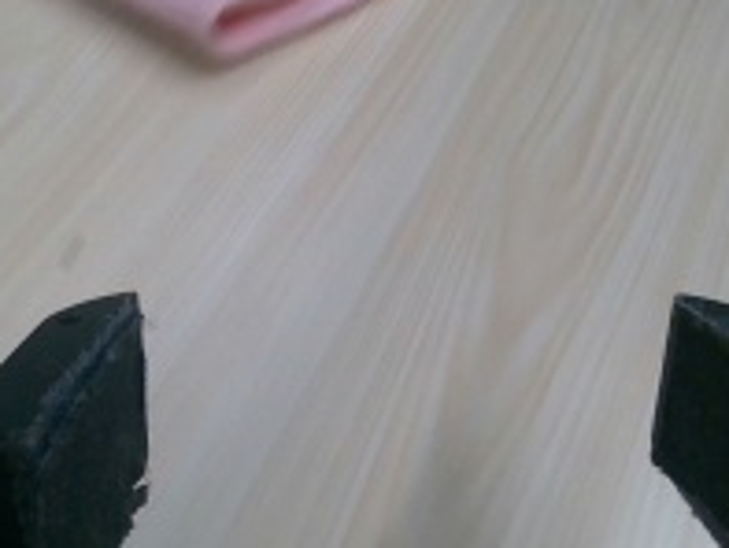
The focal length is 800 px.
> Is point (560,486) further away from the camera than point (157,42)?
No
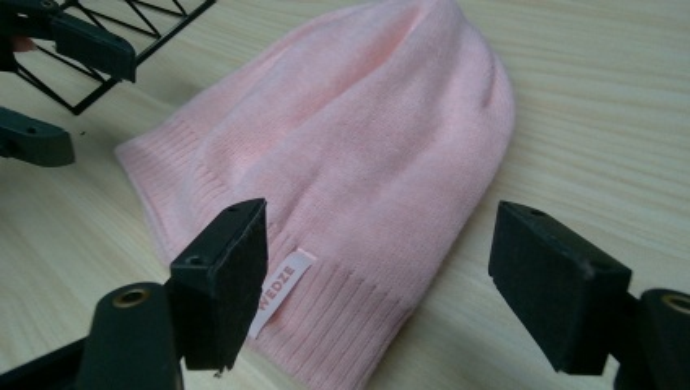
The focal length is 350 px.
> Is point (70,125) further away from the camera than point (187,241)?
Yes
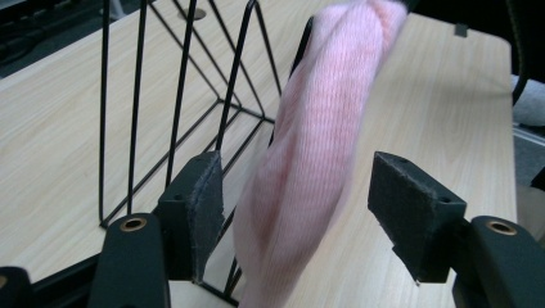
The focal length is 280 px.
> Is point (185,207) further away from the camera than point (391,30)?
No
